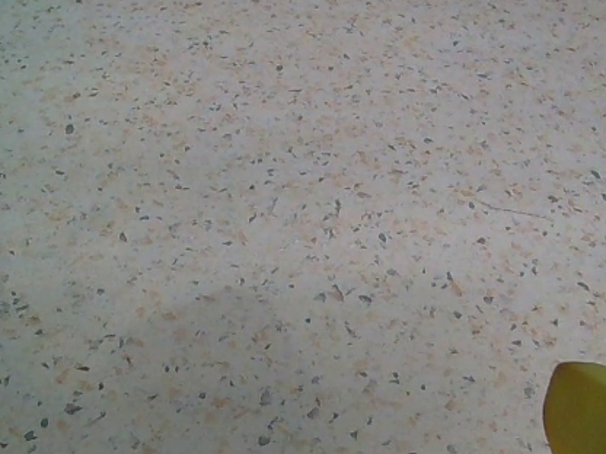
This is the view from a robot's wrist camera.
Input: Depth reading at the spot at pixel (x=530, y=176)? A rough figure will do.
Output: 23 centimetres
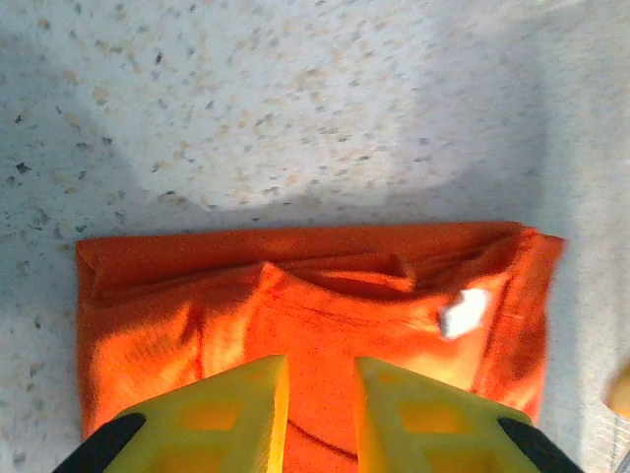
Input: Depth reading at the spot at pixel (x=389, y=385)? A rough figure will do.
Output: 7 centimetres
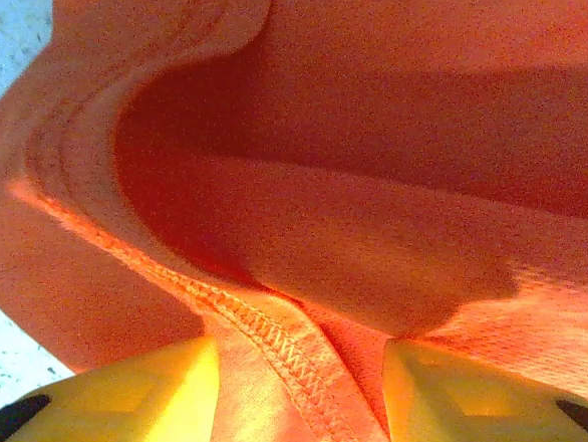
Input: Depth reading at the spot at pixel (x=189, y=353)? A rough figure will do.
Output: 8 centimetres
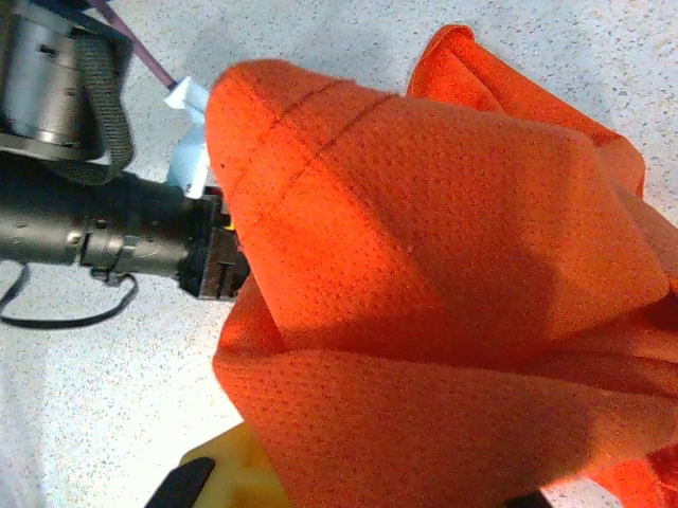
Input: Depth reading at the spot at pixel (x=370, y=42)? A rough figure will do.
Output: 41 centimetres
